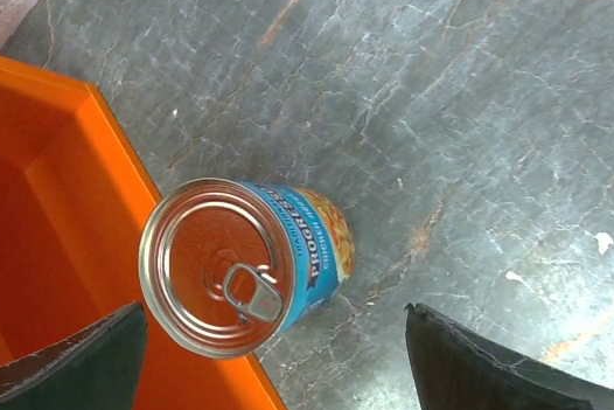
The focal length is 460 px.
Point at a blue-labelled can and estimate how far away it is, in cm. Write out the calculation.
Location: (239, 258)
Opposite edges: (192, 181), (289, 326)
Size in the image = √((289 - 192)² + (326 - 181)²) = 174 px
Actual size ≈ 8.1 cm
Distance = focal length × actual size / size in the image = 460 × 8.1 / 174 = 21.4 cm
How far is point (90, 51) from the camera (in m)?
0.37
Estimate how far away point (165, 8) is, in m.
0.33
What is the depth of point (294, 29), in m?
0.30
